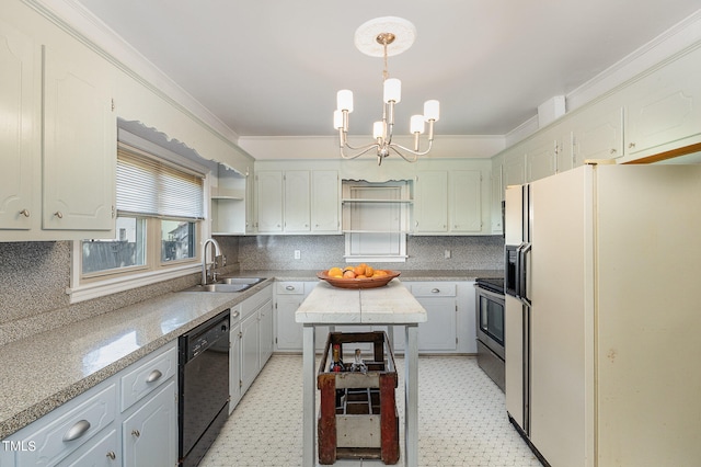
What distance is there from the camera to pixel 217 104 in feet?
9.99

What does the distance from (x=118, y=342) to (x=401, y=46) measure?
210 cm

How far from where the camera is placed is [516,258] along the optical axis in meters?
2.17

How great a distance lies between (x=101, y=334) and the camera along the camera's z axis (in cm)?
154

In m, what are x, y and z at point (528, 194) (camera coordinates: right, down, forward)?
(1.12, -0.25, 2.05)

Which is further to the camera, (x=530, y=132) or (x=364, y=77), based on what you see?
(x=530, y=132)

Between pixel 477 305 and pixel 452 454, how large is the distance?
1.70m

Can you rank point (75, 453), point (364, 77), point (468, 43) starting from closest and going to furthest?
1. point (75, 453)
2. point (468, 43)
3. point (364, 77)

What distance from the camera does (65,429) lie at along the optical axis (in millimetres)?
1026

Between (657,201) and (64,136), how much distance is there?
2612 mm

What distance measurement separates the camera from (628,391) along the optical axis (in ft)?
5.02

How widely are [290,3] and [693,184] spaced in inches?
84.8

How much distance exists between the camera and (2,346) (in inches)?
53.7

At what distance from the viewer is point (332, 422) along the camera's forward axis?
151 cm

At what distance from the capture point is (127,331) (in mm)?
1603

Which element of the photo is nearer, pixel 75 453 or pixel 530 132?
pixel 75 453

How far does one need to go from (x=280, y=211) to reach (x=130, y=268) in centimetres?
175

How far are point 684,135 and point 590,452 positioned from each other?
1.60 meters

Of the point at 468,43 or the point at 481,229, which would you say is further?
the point at 481,229

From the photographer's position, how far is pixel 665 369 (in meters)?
1.52

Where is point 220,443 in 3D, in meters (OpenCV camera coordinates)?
(-0.86, 1.39, 2.14)

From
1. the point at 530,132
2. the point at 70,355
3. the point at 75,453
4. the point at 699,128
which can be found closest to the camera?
the point at 75,453

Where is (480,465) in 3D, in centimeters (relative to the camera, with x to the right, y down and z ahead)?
(78, 139, 195)
